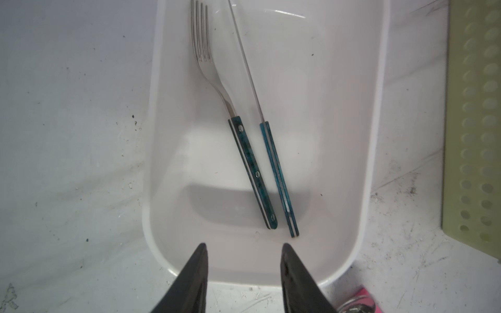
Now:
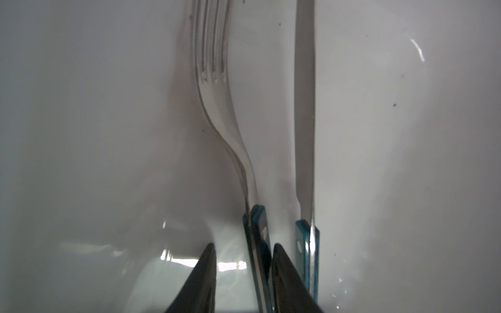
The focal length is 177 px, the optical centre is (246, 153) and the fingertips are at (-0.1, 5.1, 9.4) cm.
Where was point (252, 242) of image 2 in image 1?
[235, 133]
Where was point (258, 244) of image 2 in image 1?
[238, 133]
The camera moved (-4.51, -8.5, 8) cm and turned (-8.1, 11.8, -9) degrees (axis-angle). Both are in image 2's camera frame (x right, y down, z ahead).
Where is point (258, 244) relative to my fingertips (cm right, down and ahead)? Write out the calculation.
Same point in image 1: (238, 133)
Lens distortion: small
With the camera's turn undone = (238, 133) rotated by (8.1, -11.8, 9) degrees = (205, 102)
Parallax in y = 102 - 244 = -142 px
Pixels from centre = 102 - 153 = -51 px
Depth = (focal length × move down - pixels from centre × move ahead) / parallax = (177 × (-8.5) - (-51) × 8) / (-142) = (-1504.5 - (-408)) / (-142) = -1096.5 / (-142) = 7.7 cm
Right of the camera ≈ 0.6 cm
Down from the camera ≈ 3.7 cm
From the fingertips = (right, down, depth) - fingertips = (0.6, 3.7, 7.7) - (-0.1, 5.1, 9.4) = (0.7, -1.4, -1.7) cm
Between the fingers? no
